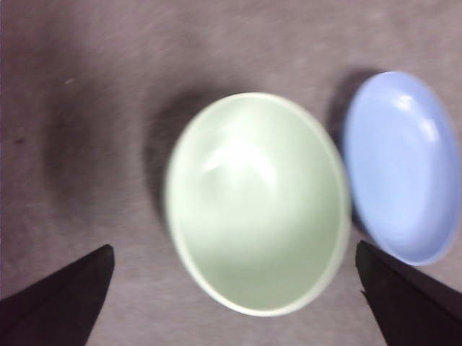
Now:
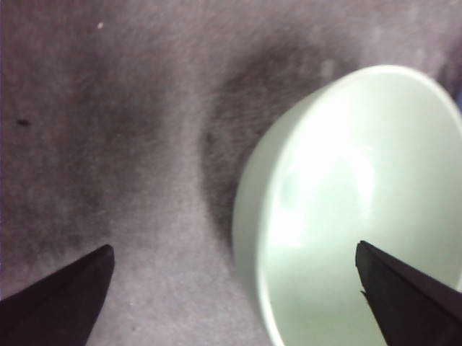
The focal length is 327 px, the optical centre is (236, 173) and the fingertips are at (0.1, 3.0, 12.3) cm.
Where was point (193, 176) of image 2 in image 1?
[139, 176]
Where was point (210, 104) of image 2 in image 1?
[148, 128]
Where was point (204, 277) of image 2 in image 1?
[152, 249]
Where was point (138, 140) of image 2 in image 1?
[97, 152]
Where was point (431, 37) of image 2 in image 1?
[319, 78]
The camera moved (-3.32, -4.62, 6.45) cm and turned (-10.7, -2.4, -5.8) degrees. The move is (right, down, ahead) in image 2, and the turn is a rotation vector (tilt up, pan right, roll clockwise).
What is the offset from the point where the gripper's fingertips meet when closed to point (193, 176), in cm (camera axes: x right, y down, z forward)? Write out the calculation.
Same point in image 1: (139, 176)
Lens distortion: small
Corrected for the turn = (139, 176) rotated by (10.7, 2.4, 5.8) degrees = (155, 105)
Disparity in y = 105 - 176 = -71 px
Pixels from centre = 105 - 173 = -68 px
Depth = (focal length * move down - pixels from centre * move ahead) / disparity = (327 * (-4.62) - (-68) * 6.45) / (-71) = (-1510.74 - (-438.6)) / (-71) = -1072.14 / (-71) = 15.1 cm
Right of the camera = (x - centre x) * depth / focal length = (193 - 236) * 15.1 / 327 = -2.0 cm
Down from the camera = (y - centre y) * depth / focal length = (176 - 173) * 15.1 / 327 = 0.1 cm
From the fingertips = (right, down, depth) - fingertips = (-2.0, 0.1, 15.1) - (0.1, 3.0, 12.3) = (-2.1, -2.9, 2.8) cm
Is that point where the fingertips would close? no
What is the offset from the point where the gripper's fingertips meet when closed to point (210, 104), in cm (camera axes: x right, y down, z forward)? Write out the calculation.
Same point in image 1: (148, 128)
Lens distortion: small
Corrected for the turn = (148, 128) rotated by (10.7, 2.4, 5.8) degrees = (167, 56)
Disparity in y = 56 - 104 = -48 px
Pixels from centre = 56 - 173 = -117 px
Depth = (focal length * move down - pixels from centre * move ahead) / disparity = (327 * (-4.62) - (-117) * 6.45) / (-48) = (-1510.74 - (-754.65)) / (-48) = -756.09 / (-48) = 15.8 cm
Right of the camera = (x - centre x) * depth / focal length = (210 - 236) * 15.8 / 327 = -1.3 cm
Down from the camera = (y - centre y) * depth / focal length = (104 - 173) * 15.8 / 327 = -3.3 cm
From the fingertips = (right, down, depth) - fingertips = (-1.3, -3.3, 15.8) - (0.1, 3.0, 12.3) = (-1.4, -6.3, 3.5) cm
Is that point where the fingertips would close? no
